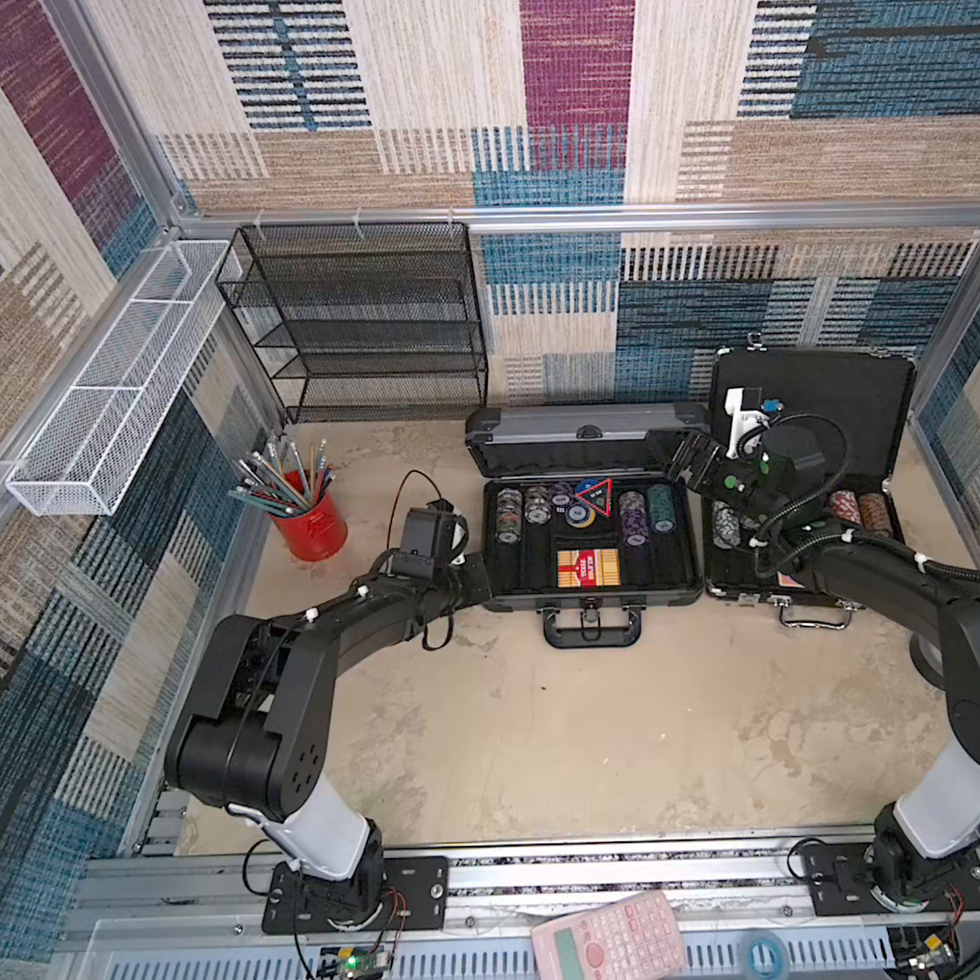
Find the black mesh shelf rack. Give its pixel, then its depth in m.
(351, 322), 1.121 m
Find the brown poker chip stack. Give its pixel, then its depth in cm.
(876, 525), 101.3 cm
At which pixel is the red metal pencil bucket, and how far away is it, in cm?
(318, 532), 97.9 cm
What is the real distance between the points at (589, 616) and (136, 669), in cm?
59.7
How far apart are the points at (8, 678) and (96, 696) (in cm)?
13.6
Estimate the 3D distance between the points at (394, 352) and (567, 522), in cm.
43.3
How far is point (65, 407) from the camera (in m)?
0.705
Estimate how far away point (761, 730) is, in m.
0.866
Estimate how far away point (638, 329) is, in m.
1.145
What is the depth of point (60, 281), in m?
0.746
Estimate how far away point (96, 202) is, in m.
0.812
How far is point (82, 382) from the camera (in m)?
0.733
